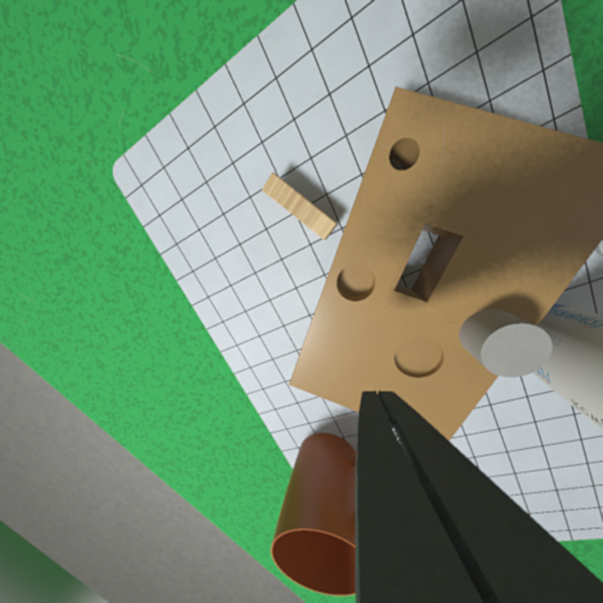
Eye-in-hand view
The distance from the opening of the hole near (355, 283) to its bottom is 12 mm.
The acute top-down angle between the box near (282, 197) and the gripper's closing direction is 38°.
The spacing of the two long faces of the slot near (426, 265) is 22 mm.
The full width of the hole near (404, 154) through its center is 16 mm.
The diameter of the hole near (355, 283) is 25 mm.
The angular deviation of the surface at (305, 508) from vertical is 2°.
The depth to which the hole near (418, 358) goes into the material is 5 mm.
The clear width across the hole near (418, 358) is 32 mm.
